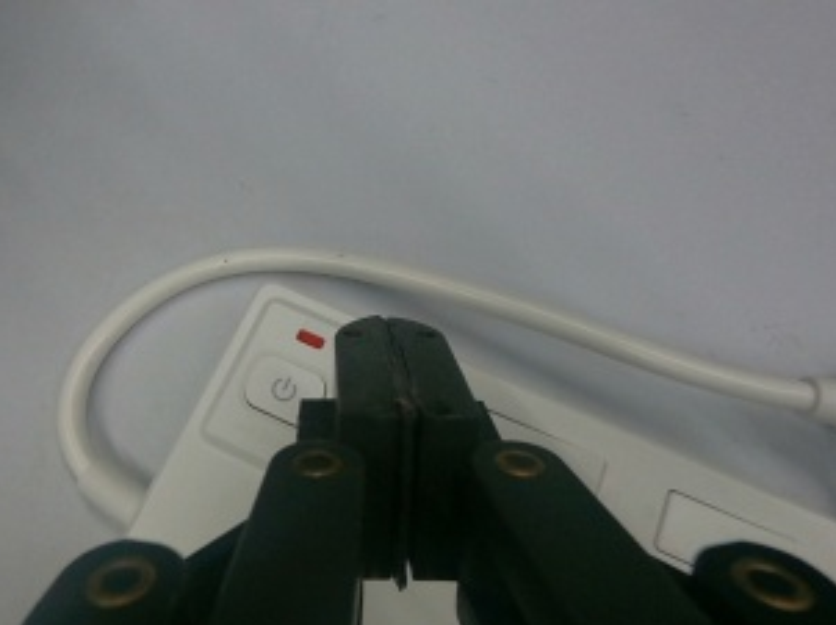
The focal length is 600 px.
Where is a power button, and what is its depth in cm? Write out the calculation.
Pixel: (280, 383)
Endpoints: (272, 412), (295, 365)
Apparent size = √((295 - 272)² + (412 - 365)²) = 52 px
Actual size ≈ 1.2 cm
Distance from the camera = focal length · actual size / apparent size = 600 · 1.2 / 52 = 13.8 cm
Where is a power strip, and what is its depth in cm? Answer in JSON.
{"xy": [685, 507], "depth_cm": 13.1}
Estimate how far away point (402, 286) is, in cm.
16.4
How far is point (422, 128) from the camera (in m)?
0.193
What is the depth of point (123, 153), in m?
0.193
